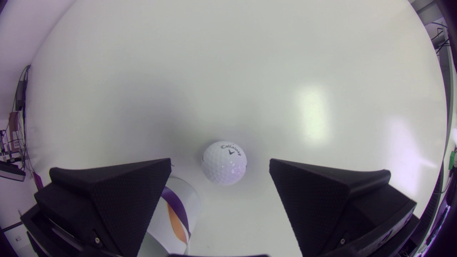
- Does the ball measure less than 2 cm from side to side?
- Nope.
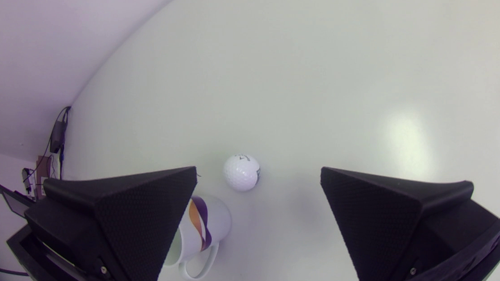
- Does the dimpled white golf ball measure less than 10 cm from side to side?
- Yep.
